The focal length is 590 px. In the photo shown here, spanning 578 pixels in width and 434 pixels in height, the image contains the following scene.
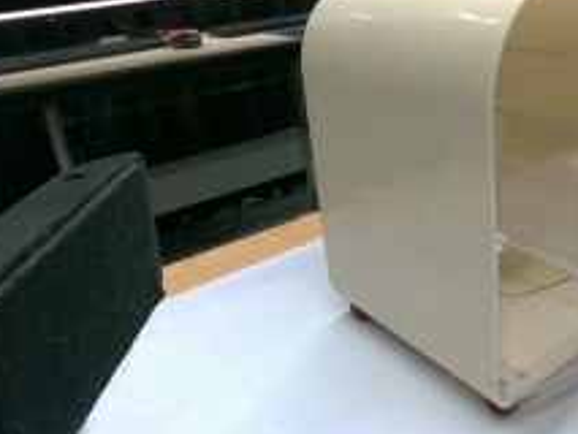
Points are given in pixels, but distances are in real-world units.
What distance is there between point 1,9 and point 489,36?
156.1 cm

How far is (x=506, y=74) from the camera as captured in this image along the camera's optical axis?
0.36m

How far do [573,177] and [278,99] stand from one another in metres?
2.31

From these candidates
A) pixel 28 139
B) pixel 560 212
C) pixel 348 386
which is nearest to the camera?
pixel 560 212

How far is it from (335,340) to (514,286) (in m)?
0.15

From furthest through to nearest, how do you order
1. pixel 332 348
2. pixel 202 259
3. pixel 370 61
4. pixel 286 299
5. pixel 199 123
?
pixel 199 123 → pixel 202 259 → pixel 286 299 → pixel 332 348 → pixel 370 61

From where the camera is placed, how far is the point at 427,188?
27.3 cm

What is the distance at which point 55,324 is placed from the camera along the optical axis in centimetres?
7.5

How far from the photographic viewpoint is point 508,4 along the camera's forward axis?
0.707 ft

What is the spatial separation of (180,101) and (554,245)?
2139 millimetres

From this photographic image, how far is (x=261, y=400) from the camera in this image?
345mm

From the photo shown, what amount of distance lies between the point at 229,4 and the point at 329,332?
5.425 ft

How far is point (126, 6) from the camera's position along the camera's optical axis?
5.449 feet

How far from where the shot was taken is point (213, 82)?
7.515ft

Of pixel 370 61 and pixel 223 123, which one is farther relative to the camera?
pixel 223 123

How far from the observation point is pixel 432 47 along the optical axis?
244 millimetres

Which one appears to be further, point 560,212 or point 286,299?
point 286,299

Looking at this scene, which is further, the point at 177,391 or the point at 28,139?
the point at 28,139

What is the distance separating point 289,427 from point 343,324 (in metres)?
0.10

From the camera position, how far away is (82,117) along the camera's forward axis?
2.08 metres

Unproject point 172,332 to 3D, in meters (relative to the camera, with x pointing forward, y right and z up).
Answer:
(0.433, -0.079, -0.081)

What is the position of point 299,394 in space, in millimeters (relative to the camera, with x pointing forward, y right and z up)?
(343, 7, -102)

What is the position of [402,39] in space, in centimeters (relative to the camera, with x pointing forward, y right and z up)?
(26.4, 5.2, 8.2)
